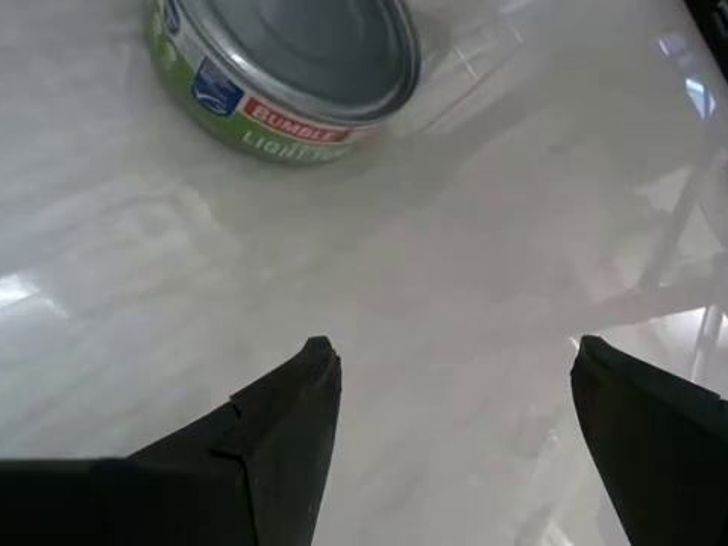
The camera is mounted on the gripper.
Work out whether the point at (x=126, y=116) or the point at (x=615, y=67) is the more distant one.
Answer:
The point at (x=615, y=67).
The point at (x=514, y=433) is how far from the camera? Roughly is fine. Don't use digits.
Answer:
Twenty centimetres.
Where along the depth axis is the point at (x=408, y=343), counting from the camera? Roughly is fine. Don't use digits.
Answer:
Eighteen centimetres.
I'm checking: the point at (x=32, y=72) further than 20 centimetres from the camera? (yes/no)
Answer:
No.
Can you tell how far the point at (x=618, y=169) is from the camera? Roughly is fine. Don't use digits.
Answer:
Thirty-one centimetres.
